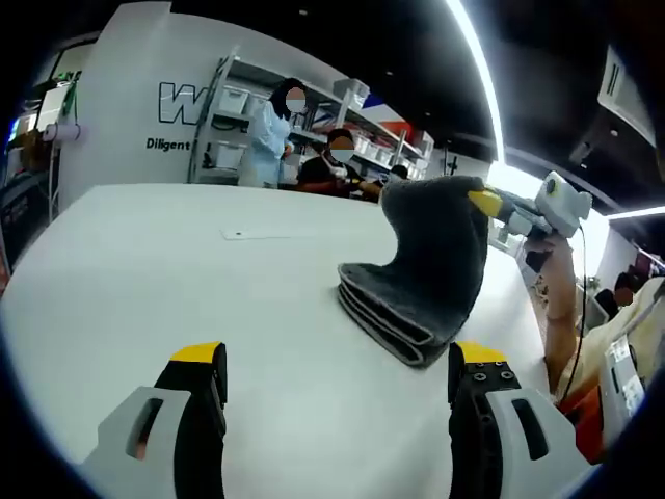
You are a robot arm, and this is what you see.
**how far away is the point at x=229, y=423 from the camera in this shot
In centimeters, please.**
9.7 cm

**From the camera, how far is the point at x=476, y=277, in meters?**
0.252 m

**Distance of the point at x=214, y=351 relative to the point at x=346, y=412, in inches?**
4.3 in

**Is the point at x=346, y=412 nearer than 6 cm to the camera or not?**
no

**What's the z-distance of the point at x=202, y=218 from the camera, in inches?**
16.6 in

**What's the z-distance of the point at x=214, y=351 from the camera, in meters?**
0.087 m

